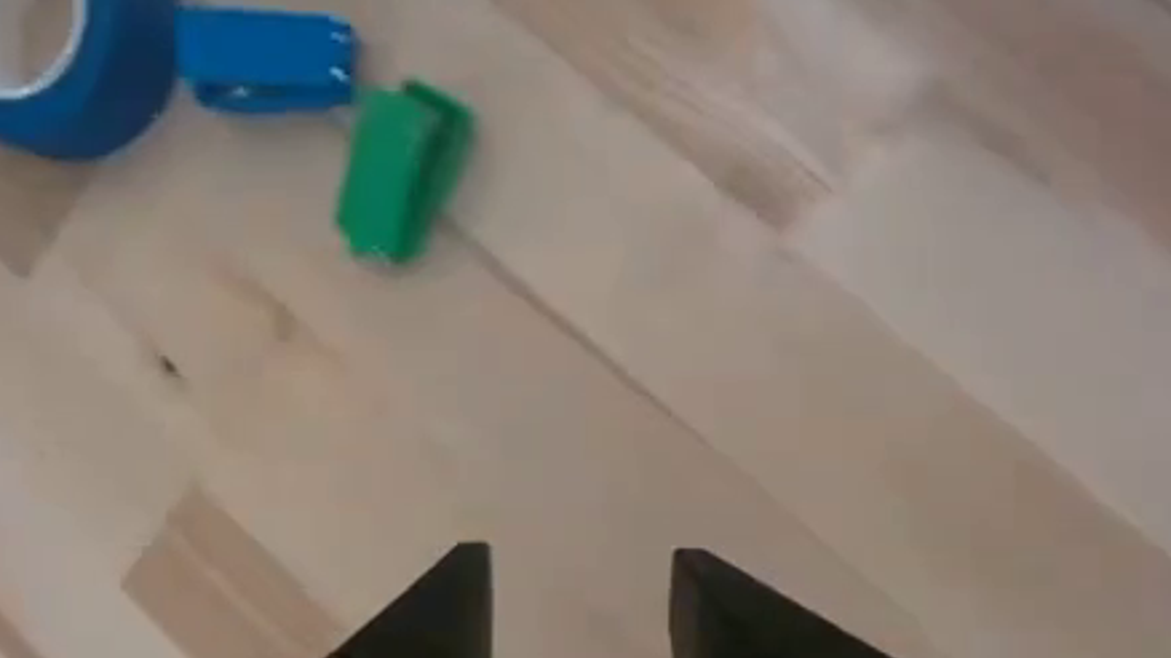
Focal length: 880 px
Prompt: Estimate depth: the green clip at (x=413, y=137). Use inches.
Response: 7.2

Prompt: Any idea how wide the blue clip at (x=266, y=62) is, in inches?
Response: 0.9

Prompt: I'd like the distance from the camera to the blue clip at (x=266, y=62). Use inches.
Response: 7.6

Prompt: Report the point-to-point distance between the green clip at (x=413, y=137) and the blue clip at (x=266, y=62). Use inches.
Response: 1.6

